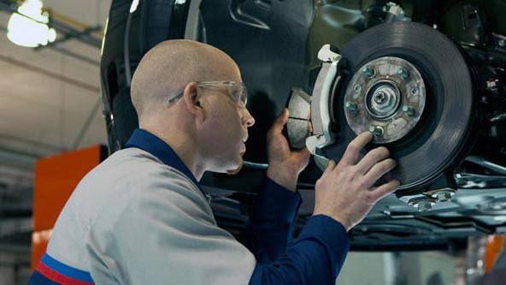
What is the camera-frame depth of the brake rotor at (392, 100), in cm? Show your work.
Edges: (400, 21), (400, 190)
Actual size across the line of sight ≈ 29.3 cm
Size in the image = 190 − 21 = 169 px
Focal length ≈ 780 px
Depth = focal length × actual size / size in the image = 780 × 29.3 / 169 = 135.2 cm
